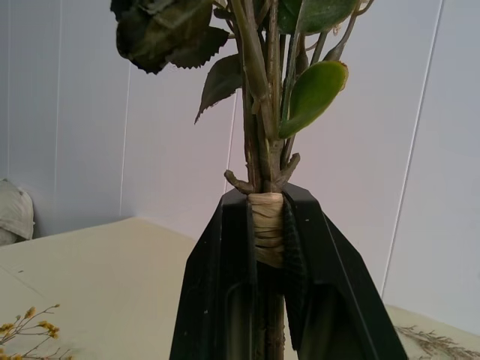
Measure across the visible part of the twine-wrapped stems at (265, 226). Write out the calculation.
Real size ≈ 1.9 cm
Endpoints: (265, 193), (265, 263)
Size in the image = 263 − 193 = 70 px
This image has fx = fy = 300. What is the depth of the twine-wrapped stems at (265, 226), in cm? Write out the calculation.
Distance = focal length × real size ÷ size in the image = 300 × 1.9 ÷ 70 = 8.1 cm
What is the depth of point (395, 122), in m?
0.570
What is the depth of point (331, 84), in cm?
7.4
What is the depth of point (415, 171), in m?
0.560
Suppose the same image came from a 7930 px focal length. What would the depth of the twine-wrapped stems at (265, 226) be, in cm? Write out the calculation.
Distance = focal length × real size ÷ size in the image = 7930 × 1.9 ÷ 70 = 215.2 cm
